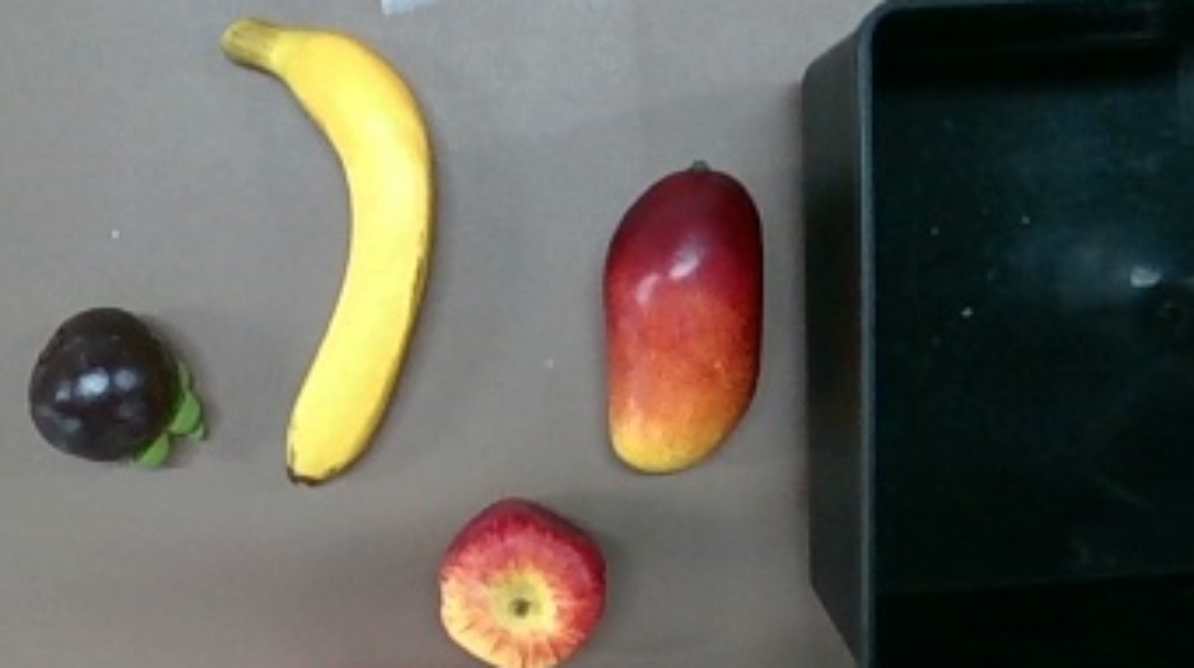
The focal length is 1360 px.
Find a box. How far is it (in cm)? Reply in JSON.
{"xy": [856, 368], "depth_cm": 49.1}
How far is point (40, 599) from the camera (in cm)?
61.1
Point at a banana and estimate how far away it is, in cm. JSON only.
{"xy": [358, 239], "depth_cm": 54.4}
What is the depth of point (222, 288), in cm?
58.3
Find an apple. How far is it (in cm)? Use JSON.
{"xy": [523, 585], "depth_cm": 54.1}
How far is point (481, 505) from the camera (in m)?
0.596
